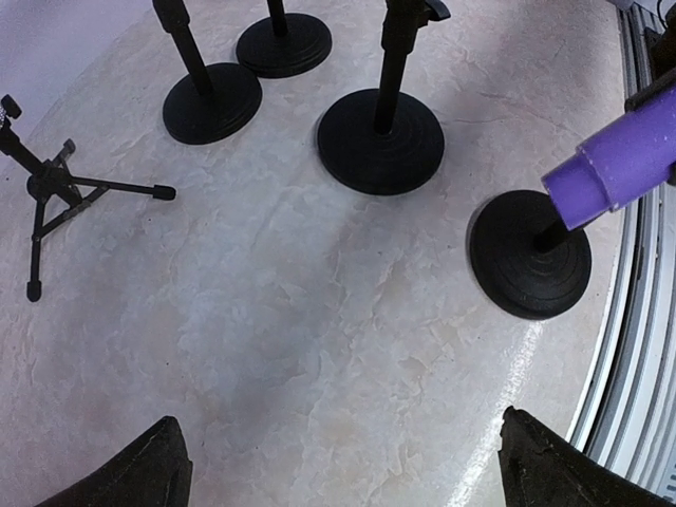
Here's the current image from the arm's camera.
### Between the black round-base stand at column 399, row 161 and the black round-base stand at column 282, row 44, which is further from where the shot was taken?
The black round-base stand at column 282, row 44 is further.

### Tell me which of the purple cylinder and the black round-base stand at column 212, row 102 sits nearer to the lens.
Going with the purple cylinder.

